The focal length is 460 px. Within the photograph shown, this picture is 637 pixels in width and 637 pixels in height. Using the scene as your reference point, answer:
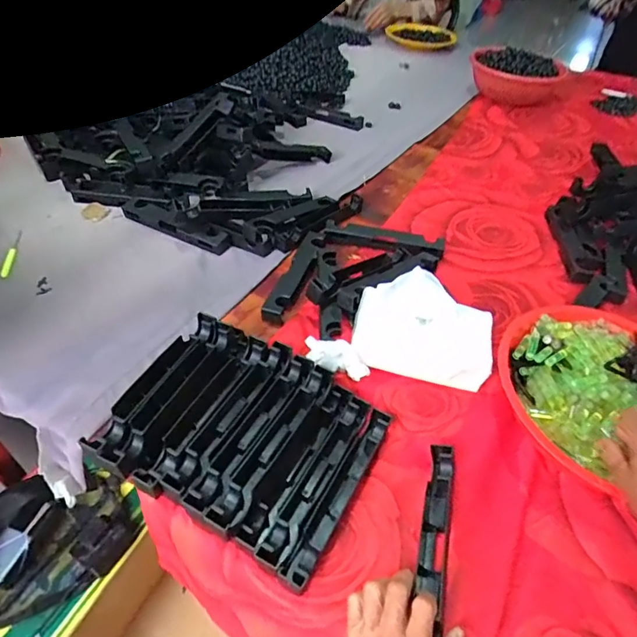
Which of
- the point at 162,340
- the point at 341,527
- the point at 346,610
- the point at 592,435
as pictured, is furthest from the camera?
the point at 162,340

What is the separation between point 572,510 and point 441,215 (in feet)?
1.742

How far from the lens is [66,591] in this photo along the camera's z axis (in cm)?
76.4

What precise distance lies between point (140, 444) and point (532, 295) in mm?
592

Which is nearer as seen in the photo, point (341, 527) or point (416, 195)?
point (341, 527)

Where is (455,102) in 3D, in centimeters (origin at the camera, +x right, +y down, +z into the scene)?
(37.7, -59.8, 128.1)

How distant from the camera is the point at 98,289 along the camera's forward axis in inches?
26.37

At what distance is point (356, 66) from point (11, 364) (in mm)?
1347

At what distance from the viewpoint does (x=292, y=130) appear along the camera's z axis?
1.073 metres

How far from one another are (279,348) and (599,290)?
0.516 metres

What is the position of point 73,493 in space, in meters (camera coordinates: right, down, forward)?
(-0.339, 0.242, 0.640)

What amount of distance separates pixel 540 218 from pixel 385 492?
0.629 m

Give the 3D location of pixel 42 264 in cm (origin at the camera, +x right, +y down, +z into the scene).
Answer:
(-41.5, -8.1, 69.9)

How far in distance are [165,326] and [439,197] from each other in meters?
0.575

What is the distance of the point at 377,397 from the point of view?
550 millimetres

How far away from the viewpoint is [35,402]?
522 mm

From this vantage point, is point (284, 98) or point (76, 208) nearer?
point (76, 208)

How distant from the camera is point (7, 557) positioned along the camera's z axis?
76.2 cm

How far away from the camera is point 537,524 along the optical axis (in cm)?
47.1

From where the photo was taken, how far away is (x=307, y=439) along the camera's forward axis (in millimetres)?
525

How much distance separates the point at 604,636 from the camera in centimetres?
41.4

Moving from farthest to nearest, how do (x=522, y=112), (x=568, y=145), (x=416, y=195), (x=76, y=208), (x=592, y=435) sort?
1. (x=522, y=112)
2. (x=568, y=145)
3. (x=416, y=195)
4. (x=76, y=208)
5. (x=592, y=435)

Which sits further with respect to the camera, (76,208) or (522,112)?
(522,112)
